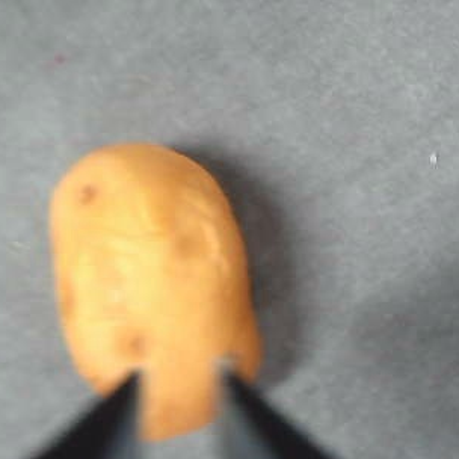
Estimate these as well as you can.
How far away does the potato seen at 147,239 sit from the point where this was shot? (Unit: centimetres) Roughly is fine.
It's roughly 19 centimetres from the lens.
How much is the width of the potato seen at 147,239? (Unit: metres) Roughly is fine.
It measures about 0.06 metres.
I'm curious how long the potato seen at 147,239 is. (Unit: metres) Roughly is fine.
It comes to about 0.09 metres.
